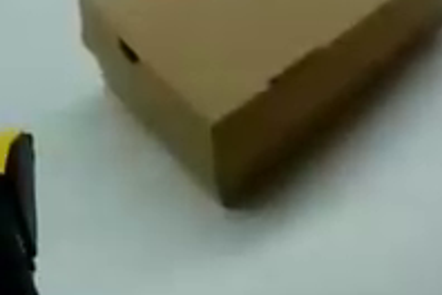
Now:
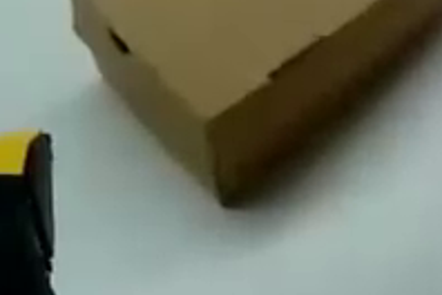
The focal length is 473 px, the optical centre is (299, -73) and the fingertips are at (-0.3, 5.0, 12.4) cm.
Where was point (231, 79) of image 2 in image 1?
[234, 87]
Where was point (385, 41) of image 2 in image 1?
[378, 52]
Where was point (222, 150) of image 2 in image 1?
[225, 154]
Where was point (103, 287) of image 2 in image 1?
[104, 286]
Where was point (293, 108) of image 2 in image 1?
[295, 114]
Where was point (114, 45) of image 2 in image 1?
[123, 54]
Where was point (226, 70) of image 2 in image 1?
[230, 78]
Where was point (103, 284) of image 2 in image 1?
[104, 284]
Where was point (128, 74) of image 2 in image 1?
[134, 82]
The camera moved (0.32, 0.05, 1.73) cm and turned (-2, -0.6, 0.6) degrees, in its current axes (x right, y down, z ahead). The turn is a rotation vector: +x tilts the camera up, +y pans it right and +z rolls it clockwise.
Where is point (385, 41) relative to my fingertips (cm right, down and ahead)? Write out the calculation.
Same point in image 1: (378, 52)
Lens distortion: small
Without the rotation = (378, 52) rotated by (2, 0.6, -0.6) degrees = (384, 34)
Disparity in y = 34 - 41 = -7 px, too small to triangulate
Estimated depth ≈ 31.2 cm
Right of the camera ≈ 5.8 cm
Down from the camera ≈ 7.8 cm
From the fingertips = (right, down, depth) - fingertips = (5.8, 7.8, 31.2) - (-0.3, 5.0, 12.4) = (6.1, 2.8, 18.8) cm
Between the fingers? no
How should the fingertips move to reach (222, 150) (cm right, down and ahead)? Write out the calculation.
Same point in image 1: (225, 154)
Lens distortion: too large to triangulate
Estimated depth ≈ 21.3 cm
Right of the camera ≈ -3.8 cm
Down from the camera ≈ 11.0 cm
From the fingertips = (right, down, depth) - fingertips = (-3.8, 11.0, 21.3) - (-0.3, 5.0, 12.4) = (-3.5, 6.0, 8.9) cm
Between the fingers? no
